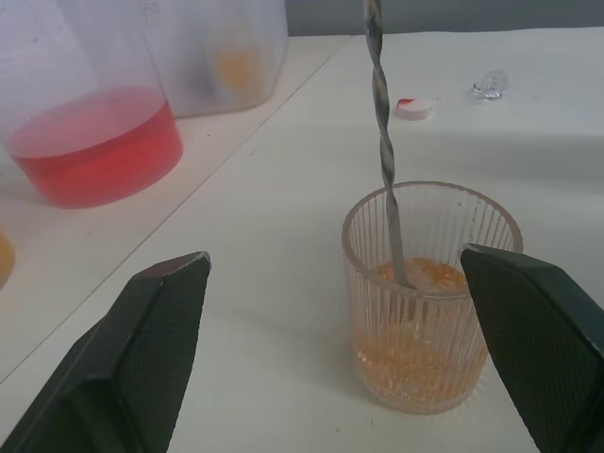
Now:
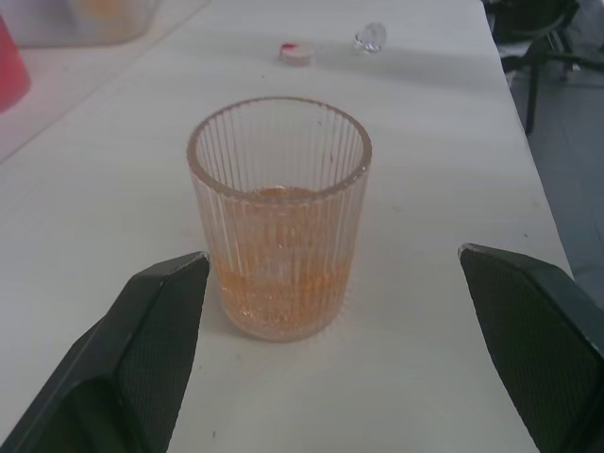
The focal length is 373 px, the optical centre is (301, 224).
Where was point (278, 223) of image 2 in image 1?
[429, 312]
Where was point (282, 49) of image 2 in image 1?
[399, 104]
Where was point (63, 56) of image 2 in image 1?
[207, 122]
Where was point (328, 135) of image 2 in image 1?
[469, 218]
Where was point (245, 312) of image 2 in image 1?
[383, 382]
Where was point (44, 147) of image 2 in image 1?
[196, 206]
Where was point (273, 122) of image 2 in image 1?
[412, 203]
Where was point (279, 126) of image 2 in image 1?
[419, 207]
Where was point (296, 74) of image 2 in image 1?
[414, 128]
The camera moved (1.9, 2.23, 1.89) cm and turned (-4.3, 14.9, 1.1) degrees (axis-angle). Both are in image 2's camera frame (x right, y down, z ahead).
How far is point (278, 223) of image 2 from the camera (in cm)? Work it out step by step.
Match in image 1: (429, 312)
Lens distortion: small
Without the rotation = (429, 312) rotated by (4.3, -14.9, -1.1) degrees = (328, 278)
Disparity in y = 278 − 223 = 55 px
Pixels from centre = 278 − 224 = 54 px
Depth = (focal length × move down − pixels from centre × move ahead) / disparity = (373 × 2.23 − 54 × 1.89) / 55 = (831.79 − 102.06) / 55 = 729.73 / 55 = 13.3 cm
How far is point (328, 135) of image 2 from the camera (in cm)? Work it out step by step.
Match in image 1: (469, 218)
Lens distortion: small
Without the rotation = (469, 218) rotated by (4.3, -14.9, -1.1) degrees = (362, 189)
Disparity in y = 189 − 135 = 54 px
Pixels from centre = 189 − 224 = -35 px
Depth = (focal length × move down − pixels from centre × move ahead) / disparity = (373 × 2.23 − (-35) × 1.89) / 54 = (831.79 − (-66.15)) / 54 = 897.94 / 54 = 16.6 cm
